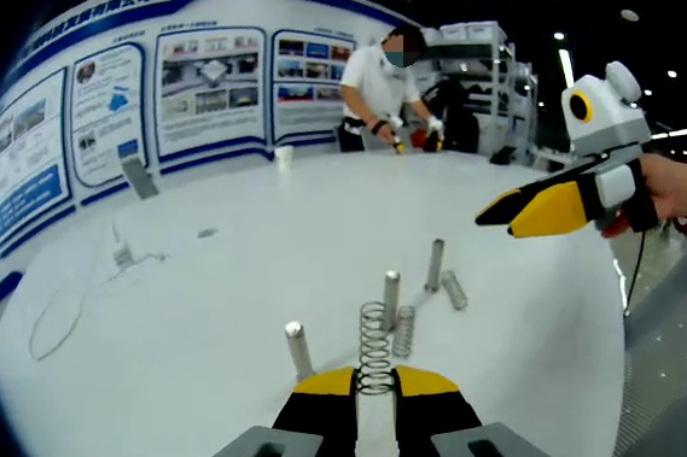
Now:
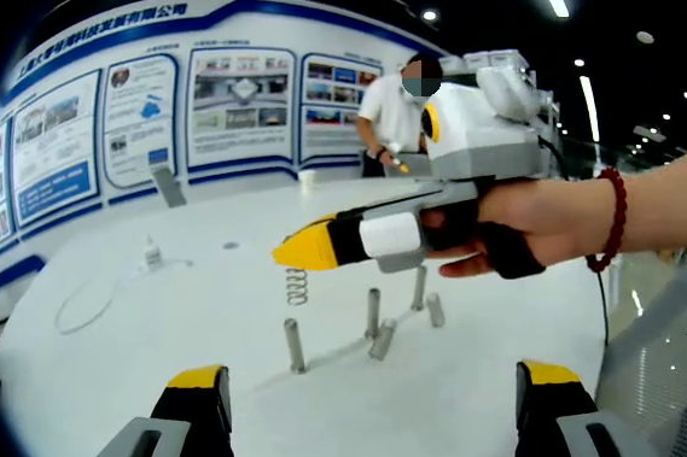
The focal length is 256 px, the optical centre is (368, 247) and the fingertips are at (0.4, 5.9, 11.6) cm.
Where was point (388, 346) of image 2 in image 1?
[411, 339]
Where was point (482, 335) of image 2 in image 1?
[508, 315]
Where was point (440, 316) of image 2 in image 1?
[460, 296]
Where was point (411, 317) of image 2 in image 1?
[428, 301]
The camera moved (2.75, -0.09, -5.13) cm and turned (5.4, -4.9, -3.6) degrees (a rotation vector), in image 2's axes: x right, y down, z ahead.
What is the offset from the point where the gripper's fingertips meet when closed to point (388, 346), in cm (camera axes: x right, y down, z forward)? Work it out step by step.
In image 1: (411, 339)
Lens distortion: small
Corrected for the turn = (411, 339) rotated by (-5.4, 4.9, 3.6) degrees = (429, 373)
Parallax in x = 429 - 388 = 41 px
Pixels from centre = 429 - 368 = 61 px
Depth = (focal length * move right - pixels from centre * move ahead) / parallax = (256 * 2.75 - 61 * (-5.13)) / 41 = (704 - (-312.93)) / 41 = 1016.93 / 41 = 24.8 cm
Right of the camera ~ 2.1 cm
Down from the camera ~ 10.2 cm
From the fingertips = (right, down, depth) - fingertips = (2.1, 10.2, 24.8) - (0.4, 5.9, 11.6) = (1.7, 4.3, 13.2) cm
If I closed now, would that point be between the fingertips? no
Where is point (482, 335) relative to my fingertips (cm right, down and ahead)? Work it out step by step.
In image 1: (508, 315)
Lens distortion: too large to triangulate
Depth ~ 26.2 cm
Right of the camera ~ 13.1 cm
Down from the camera ~ 10.2 cm
From the fingertips = (right, down, depth) - fingertips = (13.1, 10.2, 26.2) - (0.4, 5.9, 11.6) = (12.7, 4.3, 14.6) cm
If I closed now, would that point be between the fingertips? no
